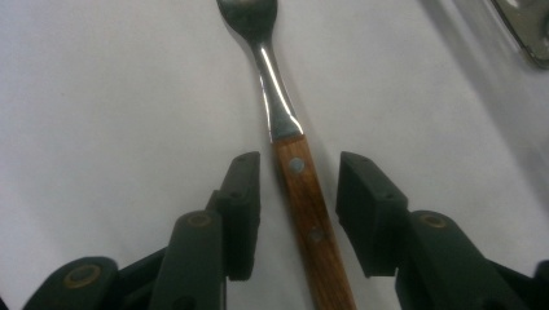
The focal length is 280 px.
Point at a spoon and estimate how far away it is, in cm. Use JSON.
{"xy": [249, 14], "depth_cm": 11.3}
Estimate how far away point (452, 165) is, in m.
0.118
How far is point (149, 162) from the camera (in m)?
0.117
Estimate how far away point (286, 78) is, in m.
0.118
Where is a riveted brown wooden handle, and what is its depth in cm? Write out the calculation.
Pixel: (328, 283)
Opposite edges: (295, 231), (329, 221)
Size in pixels = √((329 − 295)² + (231 − 221)²) = 35 px
Actual size ≈ 1.4 cm
Distance from the camera = focal length × actual size ÷ size in pixels = 280 × 1.4 ÷ 35 = 11.2 cm
